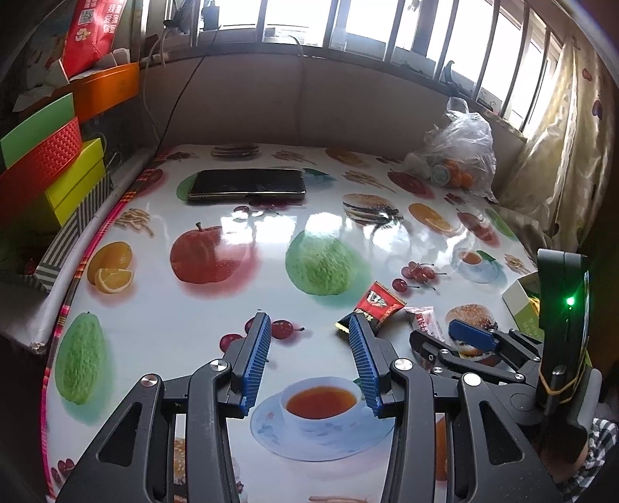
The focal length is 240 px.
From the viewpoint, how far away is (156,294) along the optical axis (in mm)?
188

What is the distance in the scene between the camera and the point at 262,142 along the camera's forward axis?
45.1 cm

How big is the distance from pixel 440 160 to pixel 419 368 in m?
0.484

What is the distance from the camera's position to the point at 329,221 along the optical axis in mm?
292

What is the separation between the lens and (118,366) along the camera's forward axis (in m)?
0.134

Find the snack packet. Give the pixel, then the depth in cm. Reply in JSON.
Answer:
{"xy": [377, 304], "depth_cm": 20.5}

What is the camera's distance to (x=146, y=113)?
33.6 cm

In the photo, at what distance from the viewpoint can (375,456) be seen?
124 mm

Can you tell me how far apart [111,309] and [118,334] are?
0.029 meters

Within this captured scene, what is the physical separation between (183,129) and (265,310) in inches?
16.79

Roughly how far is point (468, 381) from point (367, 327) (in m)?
0.054

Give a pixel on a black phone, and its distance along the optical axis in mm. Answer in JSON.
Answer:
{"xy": [248, 184], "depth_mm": 312}

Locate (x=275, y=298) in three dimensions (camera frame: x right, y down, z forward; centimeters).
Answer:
(-2.9, 3.4, 20.8)

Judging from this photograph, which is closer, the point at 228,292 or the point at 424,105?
the point at 228,292

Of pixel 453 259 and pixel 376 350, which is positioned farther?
pixel 453 259

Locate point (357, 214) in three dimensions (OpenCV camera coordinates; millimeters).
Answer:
(66, -61, 313)

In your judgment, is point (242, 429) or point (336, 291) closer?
point (242, 429)

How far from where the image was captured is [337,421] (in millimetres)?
143

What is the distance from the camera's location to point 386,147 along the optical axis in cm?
49.2

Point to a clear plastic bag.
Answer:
[460, 151]
